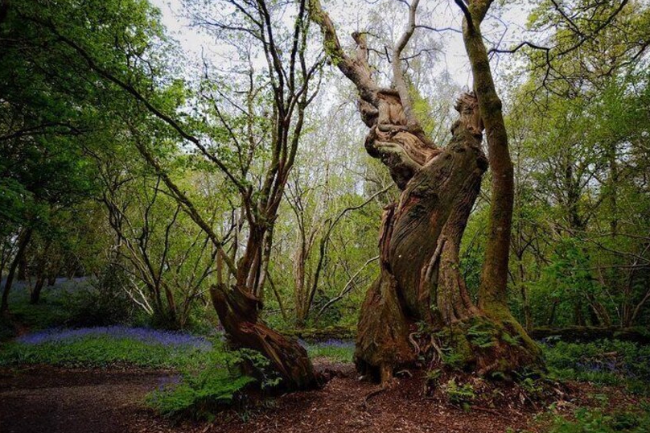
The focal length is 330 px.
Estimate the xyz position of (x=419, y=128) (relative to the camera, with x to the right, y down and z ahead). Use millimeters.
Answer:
(1891, -1766, 6518)

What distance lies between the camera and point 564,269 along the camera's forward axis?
6.16 metres

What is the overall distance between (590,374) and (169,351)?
28.0 feet

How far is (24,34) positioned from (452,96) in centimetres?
1194

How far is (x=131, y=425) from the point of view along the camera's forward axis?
3703mm

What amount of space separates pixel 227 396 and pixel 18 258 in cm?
1189

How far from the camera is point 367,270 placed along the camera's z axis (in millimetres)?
13309

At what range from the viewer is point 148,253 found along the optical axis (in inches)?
495

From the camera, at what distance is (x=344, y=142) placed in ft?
43.0

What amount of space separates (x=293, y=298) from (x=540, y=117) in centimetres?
1175

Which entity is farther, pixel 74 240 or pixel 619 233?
pixel 74 240

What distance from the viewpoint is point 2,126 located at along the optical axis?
10561 mm

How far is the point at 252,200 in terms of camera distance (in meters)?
4.84

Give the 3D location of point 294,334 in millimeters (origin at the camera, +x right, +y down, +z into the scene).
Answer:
(-947, 3680, 10201)

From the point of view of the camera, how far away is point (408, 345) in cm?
441

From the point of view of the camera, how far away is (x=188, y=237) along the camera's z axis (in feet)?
40.5

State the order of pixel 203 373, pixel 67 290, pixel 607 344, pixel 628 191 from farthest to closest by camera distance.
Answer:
pixel 67 290
pixel 628 191
pixel 607 344
pixel 203 373

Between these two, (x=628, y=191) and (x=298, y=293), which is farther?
(x=298, y=293)

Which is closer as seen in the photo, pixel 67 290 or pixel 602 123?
pixel 602 123

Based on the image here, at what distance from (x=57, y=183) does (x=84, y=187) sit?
0.57 metres

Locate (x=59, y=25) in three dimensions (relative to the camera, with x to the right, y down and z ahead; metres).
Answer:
(-4.15, -2.99, 5.05)

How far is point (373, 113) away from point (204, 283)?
11.7 metres

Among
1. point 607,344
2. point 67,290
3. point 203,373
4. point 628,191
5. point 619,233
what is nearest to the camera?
point 203,373
